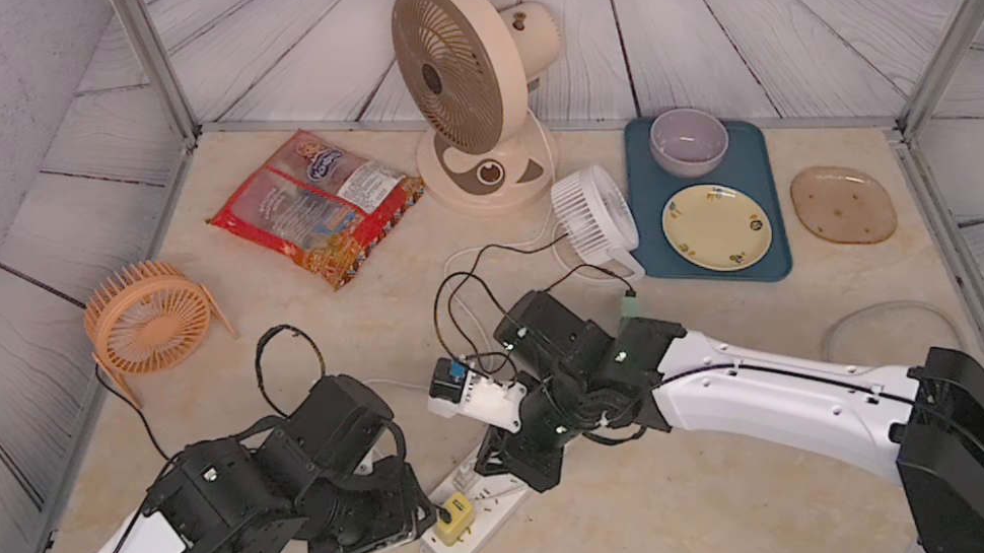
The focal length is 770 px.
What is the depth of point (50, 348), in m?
0.901
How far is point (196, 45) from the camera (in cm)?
115.5
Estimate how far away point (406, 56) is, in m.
1.026
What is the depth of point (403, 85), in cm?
108.7
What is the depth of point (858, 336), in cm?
98.8
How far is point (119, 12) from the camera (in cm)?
106.8
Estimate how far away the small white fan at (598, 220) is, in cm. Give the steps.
Edge pixels: (573, 170), (623, 270)
True size ~ 14.7 cm
Size in the image = sqrt((623 - 573)**2 + (270 - 170)**2) = 112 px
Distance from the camera = focal length * true size / size in the image = 770 * 14.7 / 112 = 101.1 cm
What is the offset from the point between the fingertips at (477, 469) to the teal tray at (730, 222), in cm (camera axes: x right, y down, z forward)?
35.0, -23.5, 31.2
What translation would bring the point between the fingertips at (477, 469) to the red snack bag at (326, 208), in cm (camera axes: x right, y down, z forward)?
-22.4, -25.6, 29.0
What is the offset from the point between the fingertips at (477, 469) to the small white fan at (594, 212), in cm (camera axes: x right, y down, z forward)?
14.1, -25.5, 18.4
